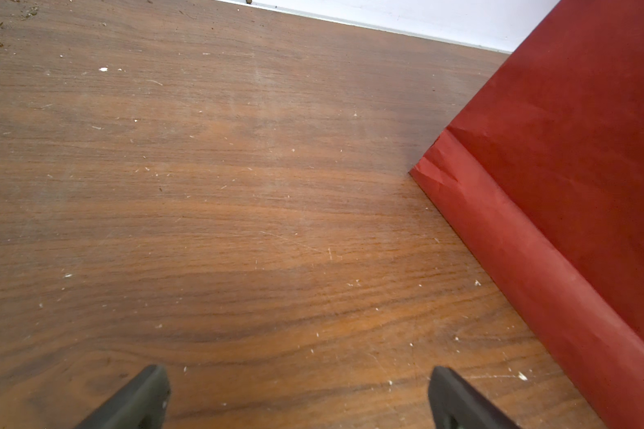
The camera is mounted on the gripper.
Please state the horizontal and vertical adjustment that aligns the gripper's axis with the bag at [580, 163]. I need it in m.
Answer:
0.161 m to the right, 0.038 m up
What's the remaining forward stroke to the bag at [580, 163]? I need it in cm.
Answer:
8.5 cm
